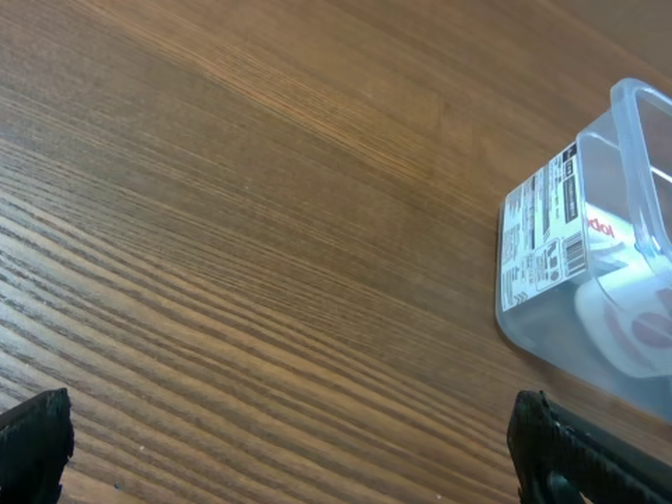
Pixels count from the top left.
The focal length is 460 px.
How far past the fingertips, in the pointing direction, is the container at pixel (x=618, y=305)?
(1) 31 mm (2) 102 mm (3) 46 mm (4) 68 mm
2
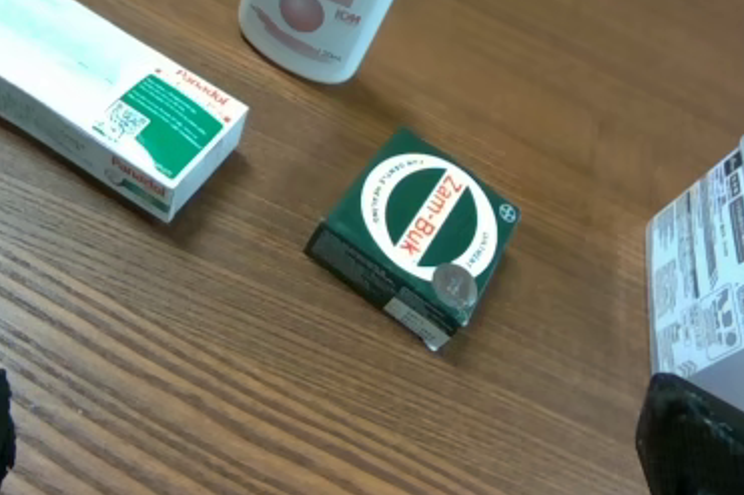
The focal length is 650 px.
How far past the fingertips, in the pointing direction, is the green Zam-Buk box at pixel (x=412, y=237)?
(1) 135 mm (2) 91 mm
1
